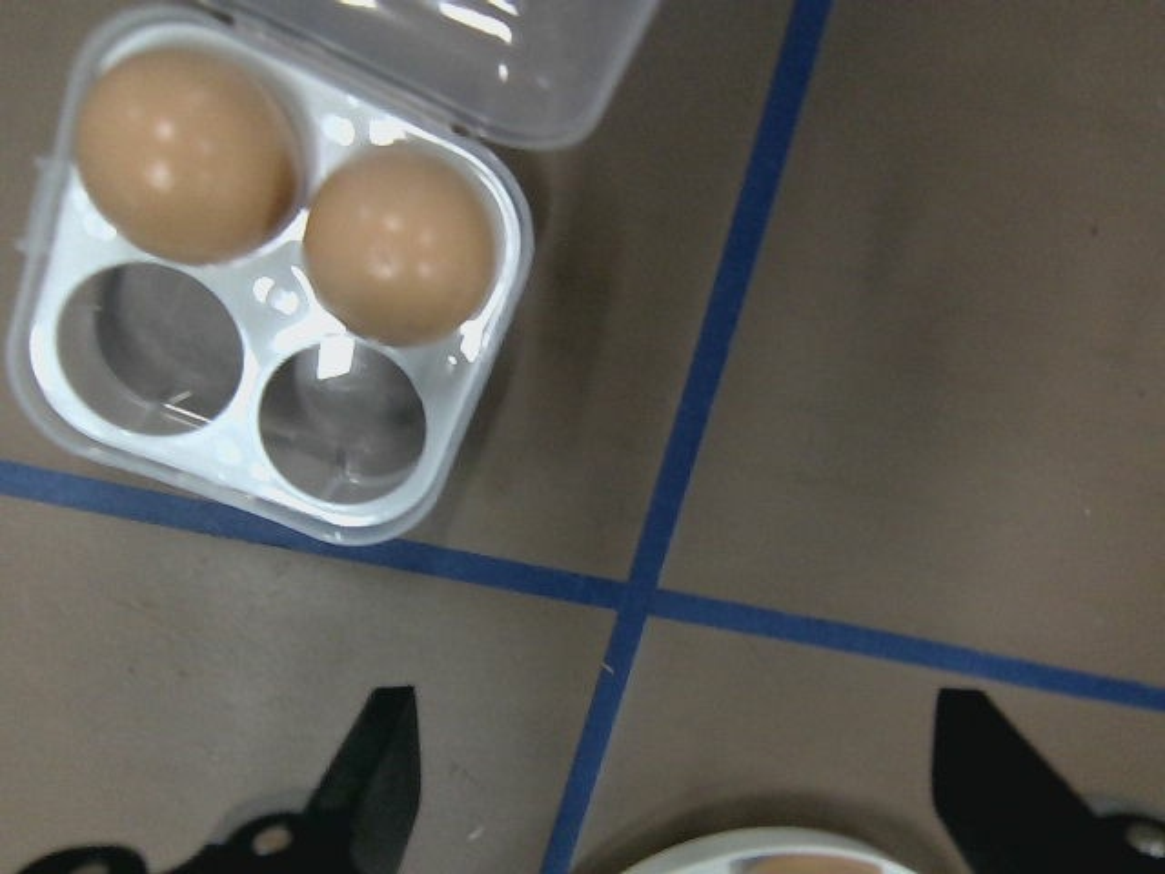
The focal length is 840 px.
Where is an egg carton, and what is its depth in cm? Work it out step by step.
Pixel: (212, 381)
Endpoints: (39, 195), (496, 355)
Size in pixels = √((496 − 39)² + (355 − 195)²) = 484 px
Real size ≈ 12.3 cm
Depth = focal length × real size ÷ size in pixels = 840 × 12.3 ÷ 484 = 21.3 cm
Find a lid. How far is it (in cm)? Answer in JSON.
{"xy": [523, 71], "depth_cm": 21.7}
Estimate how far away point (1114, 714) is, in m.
0.305
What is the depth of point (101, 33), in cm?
20.4
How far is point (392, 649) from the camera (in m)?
0.264
